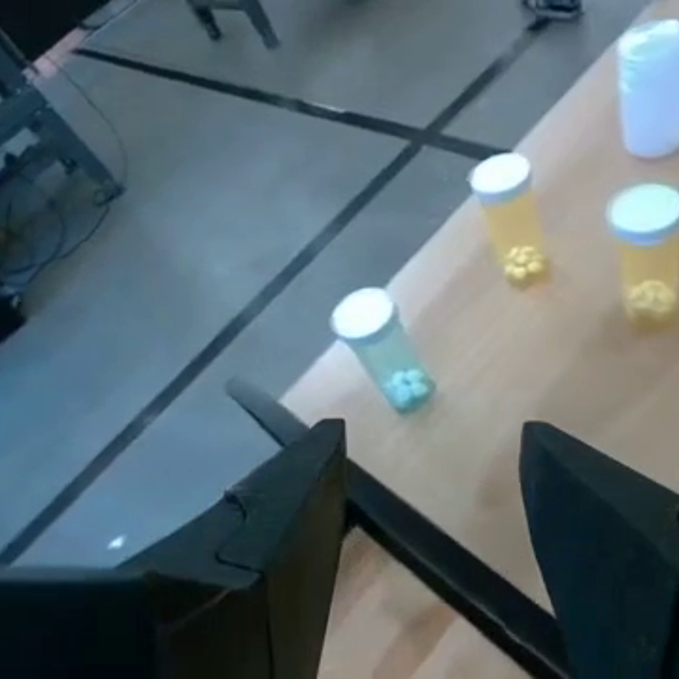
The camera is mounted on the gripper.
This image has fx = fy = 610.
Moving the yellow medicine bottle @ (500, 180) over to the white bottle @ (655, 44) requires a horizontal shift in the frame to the right.
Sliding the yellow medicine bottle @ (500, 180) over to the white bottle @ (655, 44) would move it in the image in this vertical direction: up.
